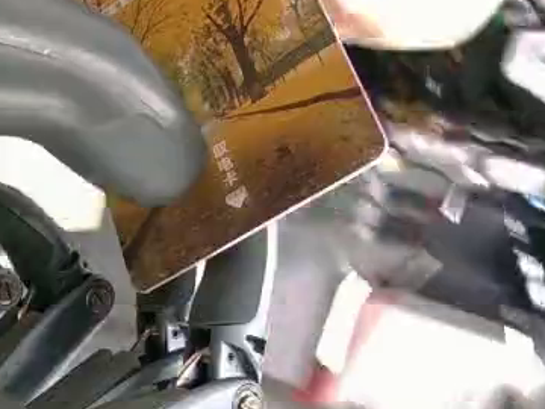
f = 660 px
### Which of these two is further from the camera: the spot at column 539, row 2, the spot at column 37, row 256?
spot at column 539, row 2

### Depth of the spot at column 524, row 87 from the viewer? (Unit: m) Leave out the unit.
2.00

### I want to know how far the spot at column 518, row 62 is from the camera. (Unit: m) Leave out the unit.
2.02

